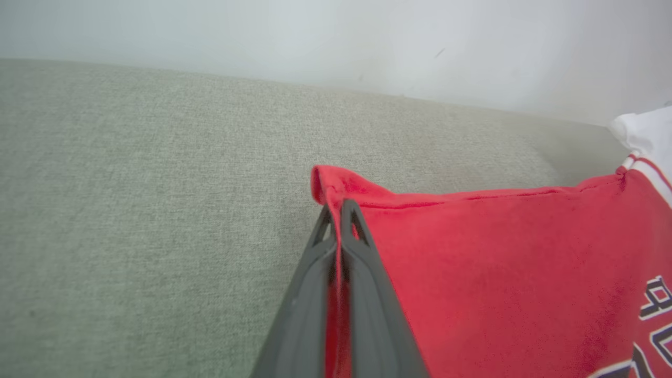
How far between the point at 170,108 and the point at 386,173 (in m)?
0.161

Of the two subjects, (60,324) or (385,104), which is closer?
(60,324)

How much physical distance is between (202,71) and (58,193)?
27.9 centimetres

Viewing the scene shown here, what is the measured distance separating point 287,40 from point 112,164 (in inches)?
10.85

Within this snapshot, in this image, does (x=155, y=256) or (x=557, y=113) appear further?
(x=557, y=113)

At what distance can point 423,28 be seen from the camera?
14.30 inches

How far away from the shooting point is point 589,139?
0.350 meters

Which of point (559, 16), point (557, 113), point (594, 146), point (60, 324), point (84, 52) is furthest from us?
point (557, 113)

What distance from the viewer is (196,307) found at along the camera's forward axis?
4.27 inches

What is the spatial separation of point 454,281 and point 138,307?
15.1 centimetres

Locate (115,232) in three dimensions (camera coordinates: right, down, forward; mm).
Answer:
(-103, 25, 119)

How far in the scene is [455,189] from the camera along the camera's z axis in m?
0.195

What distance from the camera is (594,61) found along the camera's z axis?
0.461 metres

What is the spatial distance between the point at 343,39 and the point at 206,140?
0.884 feet

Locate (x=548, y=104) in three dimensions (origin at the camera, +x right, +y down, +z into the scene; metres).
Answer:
(0.461, -0.163, 0.533)

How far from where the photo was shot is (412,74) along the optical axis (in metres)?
0.421

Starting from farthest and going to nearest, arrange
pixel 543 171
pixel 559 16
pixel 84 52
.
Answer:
1. pixel 559 16
2. pixel 84 52
3. pixel 543 171

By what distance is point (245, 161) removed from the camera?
16.4 centimetres

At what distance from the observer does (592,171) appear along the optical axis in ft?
0.920

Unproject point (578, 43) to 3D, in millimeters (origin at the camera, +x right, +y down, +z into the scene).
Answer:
(431, -242, 425)

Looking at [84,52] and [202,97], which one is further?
[84,52]

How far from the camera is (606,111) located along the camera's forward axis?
583 millimetres

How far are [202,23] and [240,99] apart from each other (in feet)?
0.585
